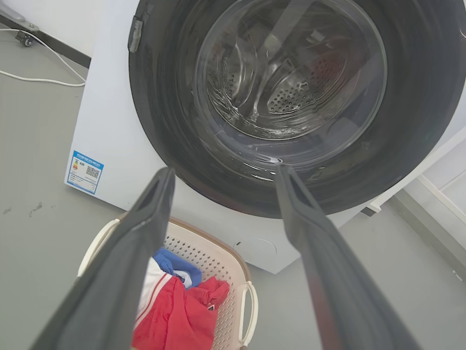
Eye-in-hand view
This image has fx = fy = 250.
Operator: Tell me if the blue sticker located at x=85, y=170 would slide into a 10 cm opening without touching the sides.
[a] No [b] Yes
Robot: b
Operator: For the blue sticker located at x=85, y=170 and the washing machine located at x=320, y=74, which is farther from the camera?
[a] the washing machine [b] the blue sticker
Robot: b
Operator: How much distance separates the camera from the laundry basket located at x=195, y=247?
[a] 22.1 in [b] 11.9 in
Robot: a
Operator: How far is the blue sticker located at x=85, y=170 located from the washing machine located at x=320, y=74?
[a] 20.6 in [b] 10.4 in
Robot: a
